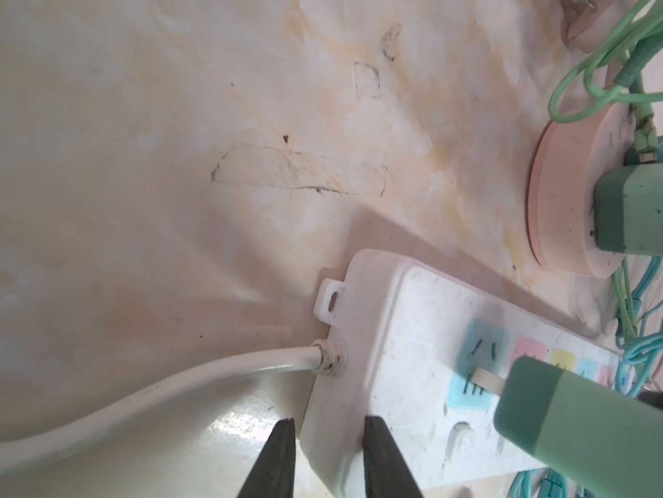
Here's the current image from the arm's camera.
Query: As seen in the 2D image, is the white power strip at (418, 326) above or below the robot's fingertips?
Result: above
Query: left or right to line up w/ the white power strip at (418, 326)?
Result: right
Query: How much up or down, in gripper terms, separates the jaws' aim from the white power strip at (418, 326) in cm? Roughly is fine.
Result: up by 2cm
